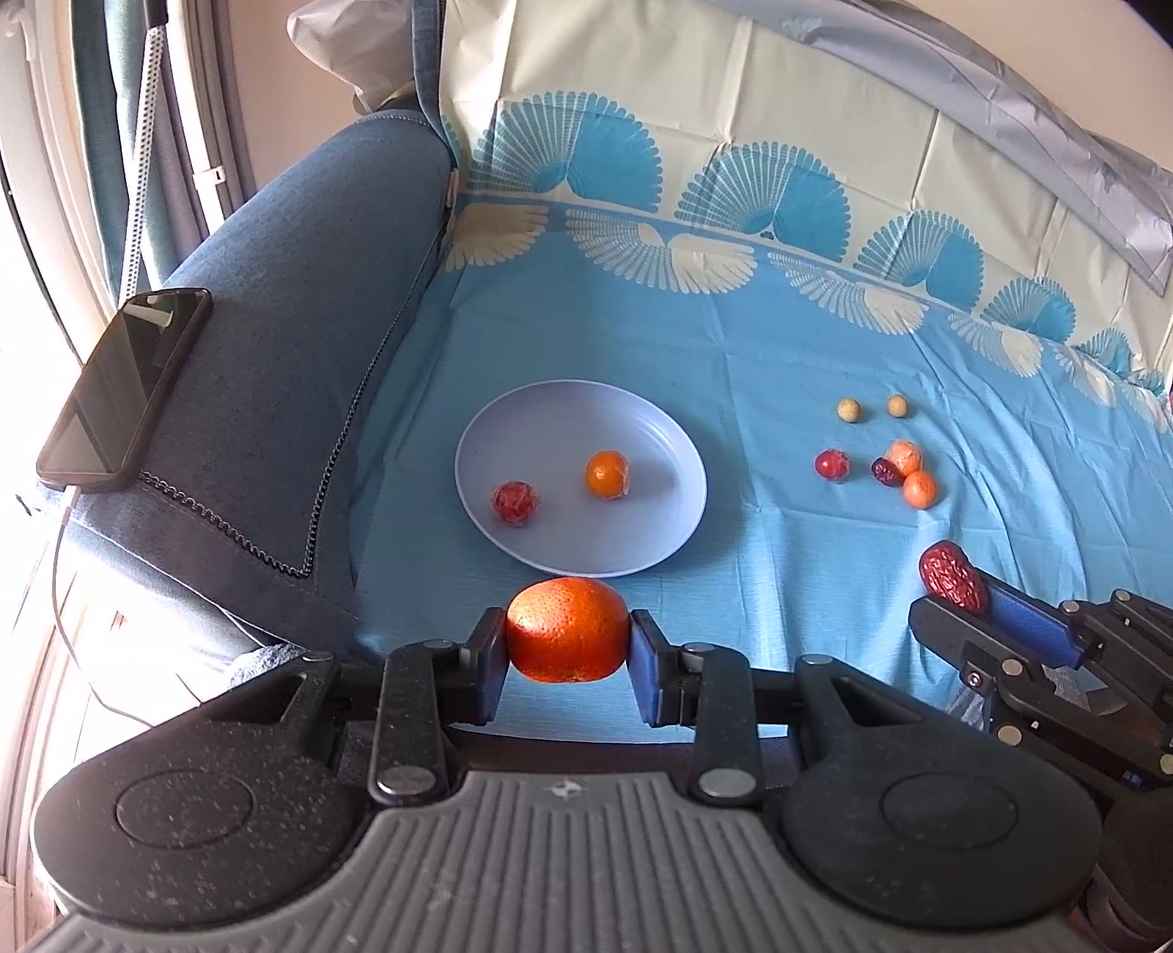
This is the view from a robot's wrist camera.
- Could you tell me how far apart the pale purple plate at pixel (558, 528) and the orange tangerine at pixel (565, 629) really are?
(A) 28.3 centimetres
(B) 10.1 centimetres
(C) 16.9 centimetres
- (A) 28.3 centimetres
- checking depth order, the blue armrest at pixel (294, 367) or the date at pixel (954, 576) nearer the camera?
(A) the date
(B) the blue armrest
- (A) the date
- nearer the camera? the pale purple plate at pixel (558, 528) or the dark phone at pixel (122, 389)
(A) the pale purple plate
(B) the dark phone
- (B) the dark phone
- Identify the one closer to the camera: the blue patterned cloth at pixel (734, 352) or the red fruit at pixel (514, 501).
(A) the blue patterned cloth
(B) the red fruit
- (B) the red fruit
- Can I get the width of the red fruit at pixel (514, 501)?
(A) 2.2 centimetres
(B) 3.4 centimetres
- (B) 3.4 centimetres
